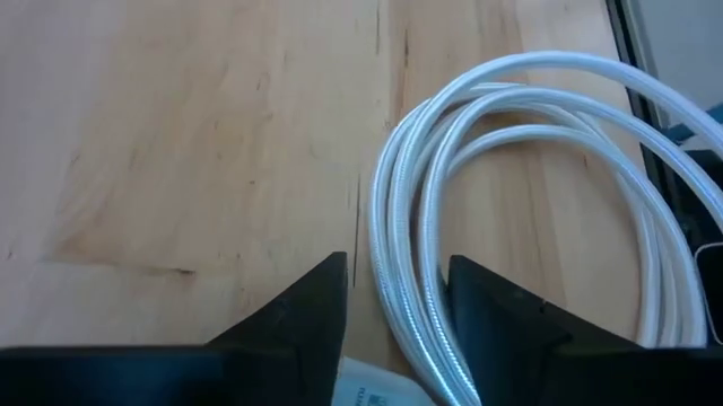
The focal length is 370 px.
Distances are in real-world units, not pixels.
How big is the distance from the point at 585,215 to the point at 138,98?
0.162 metres

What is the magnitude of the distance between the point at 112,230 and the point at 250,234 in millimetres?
33

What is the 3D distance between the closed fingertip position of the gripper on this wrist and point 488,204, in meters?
0.045

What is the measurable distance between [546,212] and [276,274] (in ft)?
0.339

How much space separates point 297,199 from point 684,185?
17.4 centimetres

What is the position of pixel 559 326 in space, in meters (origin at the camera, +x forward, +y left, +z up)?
(0.064, -0.034, -0.021)

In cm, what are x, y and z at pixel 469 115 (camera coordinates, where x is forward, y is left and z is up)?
(12.8, -3.7, 3.2)

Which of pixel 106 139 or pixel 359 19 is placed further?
pixel 359 19

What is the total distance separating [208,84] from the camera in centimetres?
10.8

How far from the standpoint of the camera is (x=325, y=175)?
0.111 metres

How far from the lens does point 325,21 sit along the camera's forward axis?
12.6cm

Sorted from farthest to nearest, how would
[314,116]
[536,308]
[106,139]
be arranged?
[314,116]
[106,139]
[536,308]

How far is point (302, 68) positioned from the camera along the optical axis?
4.66 inches

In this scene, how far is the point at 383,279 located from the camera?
104 mm

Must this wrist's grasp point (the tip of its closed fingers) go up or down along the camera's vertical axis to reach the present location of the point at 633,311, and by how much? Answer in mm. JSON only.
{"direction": "down", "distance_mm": 22}

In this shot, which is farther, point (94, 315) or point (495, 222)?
point (495, 222)

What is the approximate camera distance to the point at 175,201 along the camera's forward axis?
9.6cm

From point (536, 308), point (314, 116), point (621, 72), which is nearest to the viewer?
point (536, 308)

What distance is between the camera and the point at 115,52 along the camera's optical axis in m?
0.101

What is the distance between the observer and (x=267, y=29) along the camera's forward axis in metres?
0.119

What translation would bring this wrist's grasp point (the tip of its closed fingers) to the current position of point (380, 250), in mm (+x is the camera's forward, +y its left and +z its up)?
(-3, 6, 6)

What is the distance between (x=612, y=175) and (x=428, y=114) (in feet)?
0.310

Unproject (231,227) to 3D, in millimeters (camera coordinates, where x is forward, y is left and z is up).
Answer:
(99, 36, -6)

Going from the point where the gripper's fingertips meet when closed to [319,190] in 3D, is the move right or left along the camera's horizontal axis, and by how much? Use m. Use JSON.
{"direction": "left", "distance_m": 0.024}

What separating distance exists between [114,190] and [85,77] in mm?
32

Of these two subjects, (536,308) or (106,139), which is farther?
(106,139)

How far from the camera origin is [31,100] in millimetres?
90
